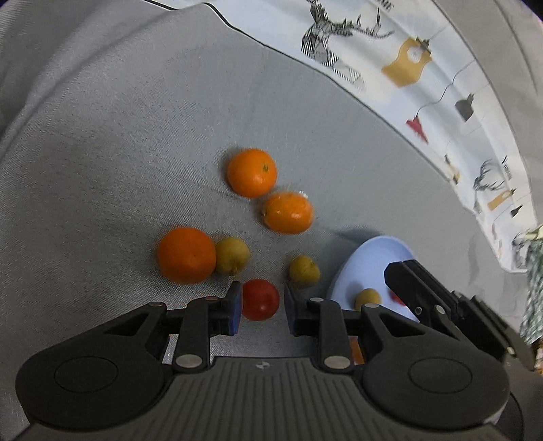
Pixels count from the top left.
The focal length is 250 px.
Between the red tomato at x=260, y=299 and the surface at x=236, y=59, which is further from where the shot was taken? surface at x=236, y=59
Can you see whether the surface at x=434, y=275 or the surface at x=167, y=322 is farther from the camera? surface at x=434, y=275
